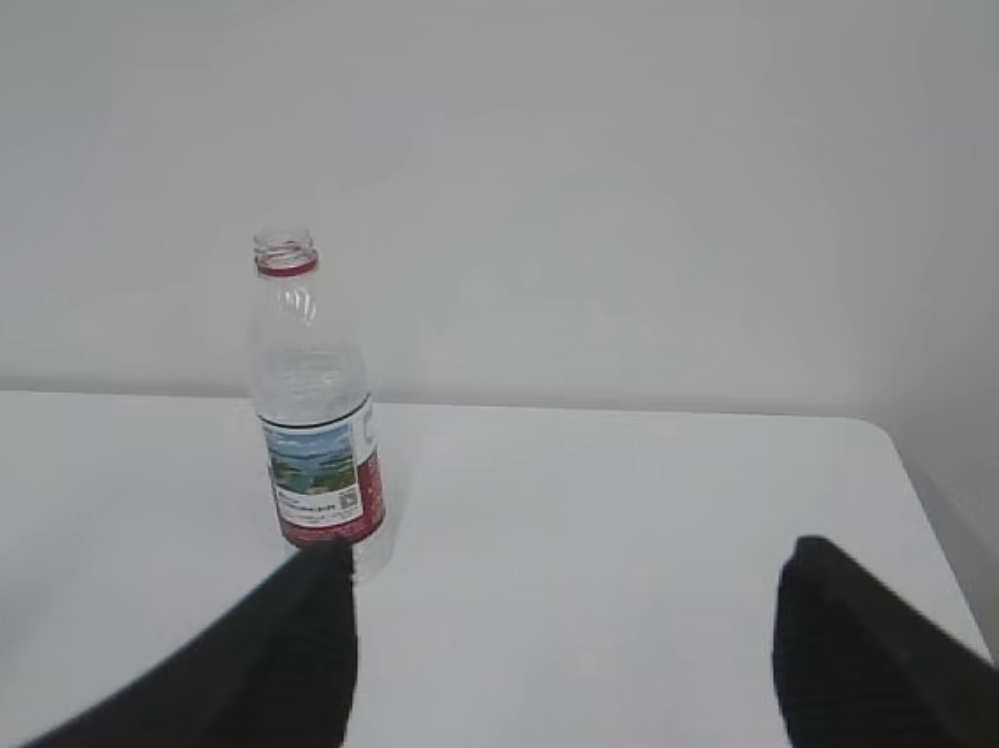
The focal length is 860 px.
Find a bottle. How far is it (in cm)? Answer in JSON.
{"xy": [310, 395], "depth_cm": 46.7}
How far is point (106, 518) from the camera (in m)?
0.589
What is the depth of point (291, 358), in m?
0.466
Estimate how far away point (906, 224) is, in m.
0.625
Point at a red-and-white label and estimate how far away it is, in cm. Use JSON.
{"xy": [323, 465], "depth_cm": 48.0}
